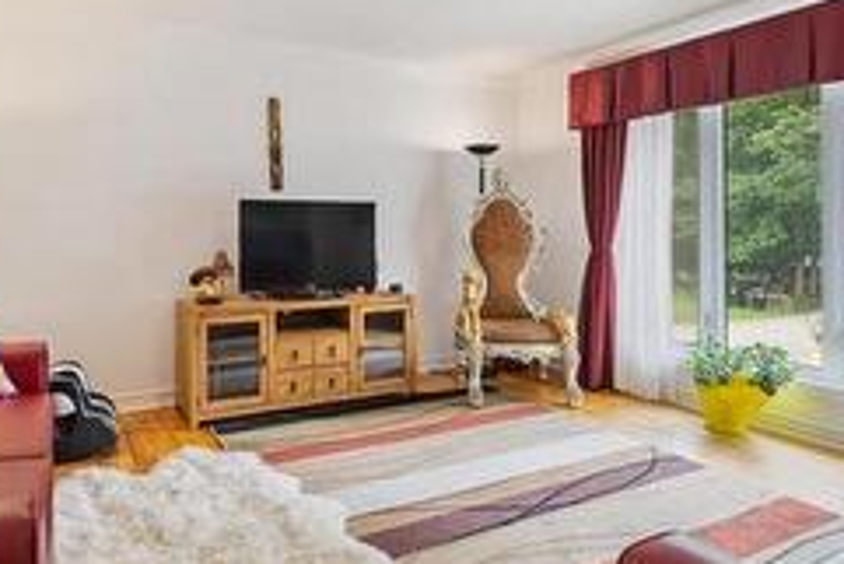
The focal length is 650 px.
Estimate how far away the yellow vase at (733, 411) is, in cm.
322.9
